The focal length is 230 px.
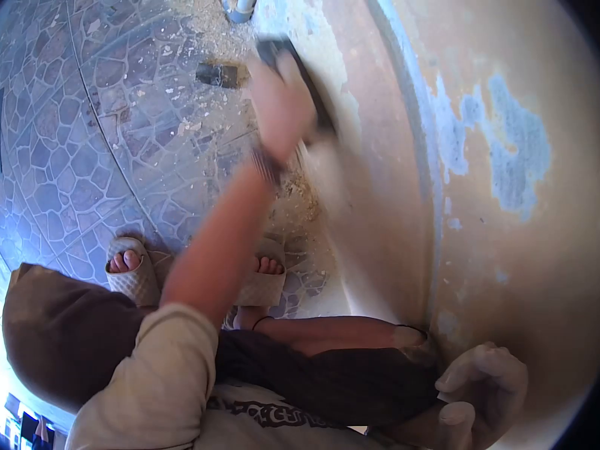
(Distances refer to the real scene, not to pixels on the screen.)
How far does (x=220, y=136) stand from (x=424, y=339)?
1.372 feet

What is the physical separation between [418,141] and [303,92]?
0.123 meters

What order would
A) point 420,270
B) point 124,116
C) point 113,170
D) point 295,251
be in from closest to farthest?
point 420,270, point 124,116, point 113,170, point 295,251

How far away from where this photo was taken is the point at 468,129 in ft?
0.314

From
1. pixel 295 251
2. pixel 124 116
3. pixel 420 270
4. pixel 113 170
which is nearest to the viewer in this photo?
pixel 420 270

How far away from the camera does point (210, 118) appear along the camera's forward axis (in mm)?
334

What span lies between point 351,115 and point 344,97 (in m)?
0.020

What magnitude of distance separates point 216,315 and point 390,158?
233 millimetres

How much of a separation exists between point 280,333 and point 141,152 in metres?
0.403

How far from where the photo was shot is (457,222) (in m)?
0.139

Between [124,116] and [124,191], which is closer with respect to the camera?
[124,116]

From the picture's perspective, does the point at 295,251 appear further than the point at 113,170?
Yes

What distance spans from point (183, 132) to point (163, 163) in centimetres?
6.5

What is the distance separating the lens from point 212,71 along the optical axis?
296mm

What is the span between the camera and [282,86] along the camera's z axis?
20.2 centimetres

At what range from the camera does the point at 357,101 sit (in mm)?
186

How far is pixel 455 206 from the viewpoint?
0.135 meters

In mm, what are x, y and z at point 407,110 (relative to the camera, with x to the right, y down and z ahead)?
(79, -81, 137)

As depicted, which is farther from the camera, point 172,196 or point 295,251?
point 295,251

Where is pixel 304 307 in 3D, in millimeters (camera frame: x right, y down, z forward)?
(14, 216, 580)

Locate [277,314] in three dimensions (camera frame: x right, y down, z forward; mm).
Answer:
(-55, 227, 556)

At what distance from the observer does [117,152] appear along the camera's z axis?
295 millimetres

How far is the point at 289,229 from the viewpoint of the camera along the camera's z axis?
18.45 inches
